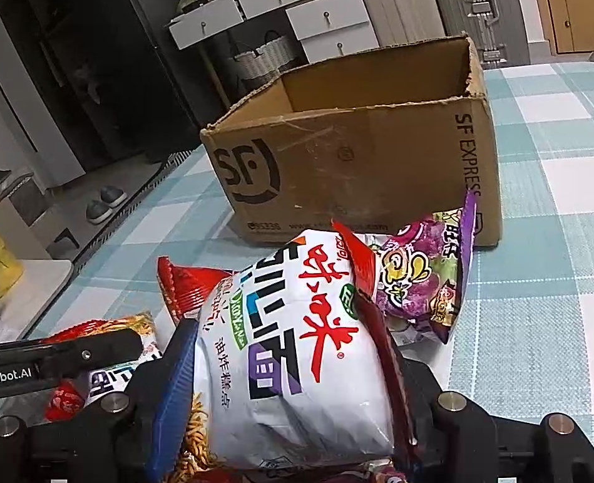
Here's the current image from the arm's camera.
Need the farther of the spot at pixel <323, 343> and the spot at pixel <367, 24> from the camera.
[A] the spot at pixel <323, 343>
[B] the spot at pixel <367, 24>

B

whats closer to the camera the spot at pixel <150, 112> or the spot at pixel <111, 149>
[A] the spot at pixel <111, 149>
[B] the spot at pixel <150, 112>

B

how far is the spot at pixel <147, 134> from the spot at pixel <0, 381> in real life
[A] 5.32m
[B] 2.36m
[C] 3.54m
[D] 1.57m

B

